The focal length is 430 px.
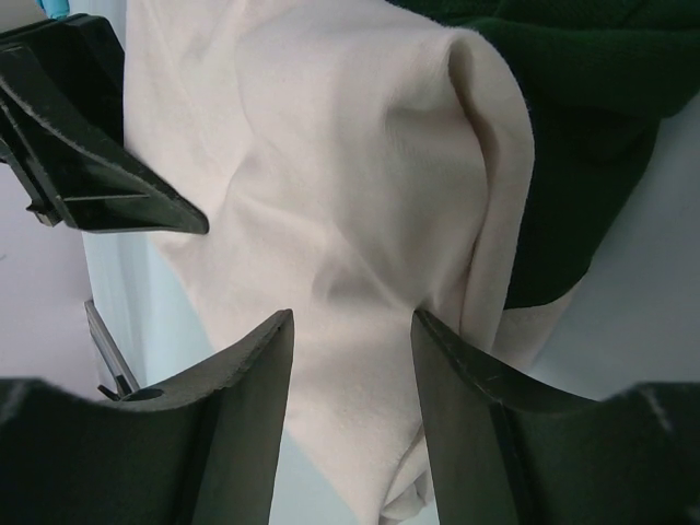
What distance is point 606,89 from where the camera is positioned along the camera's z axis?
0.104 meters

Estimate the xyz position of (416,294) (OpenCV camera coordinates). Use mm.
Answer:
(26, 15, 152)

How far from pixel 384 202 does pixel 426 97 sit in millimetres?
36

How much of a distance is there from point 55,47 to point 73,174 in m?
0.065

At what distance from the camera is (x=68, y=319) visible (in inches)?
33.18

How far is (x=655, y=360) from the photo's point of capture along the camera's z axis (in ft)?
0.415

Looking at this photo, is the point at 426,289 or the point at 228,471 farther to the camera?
the point at 426,289

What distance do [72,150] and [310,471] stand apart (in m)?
0.263

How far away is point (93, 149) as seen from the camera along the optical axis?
0.716ft

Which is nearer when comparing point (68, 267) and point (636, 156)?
point (636, 156)

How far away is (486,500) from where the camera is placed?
7.5cm

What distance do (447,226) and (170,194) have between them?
0.154 m

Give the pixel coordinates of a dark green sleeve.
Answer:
(580, 121)

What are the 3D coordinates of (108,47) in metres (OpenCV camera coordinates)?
(-0.135, -0.118, 0.241)

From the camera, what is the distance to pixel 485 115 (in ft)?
0.388

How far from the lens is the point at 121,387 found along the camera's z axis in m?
0.681

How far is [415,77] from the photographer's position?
0.371 feet

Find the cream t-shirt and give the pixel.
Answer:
(329, 197)

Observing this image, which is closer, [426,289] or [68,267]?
[426,289]
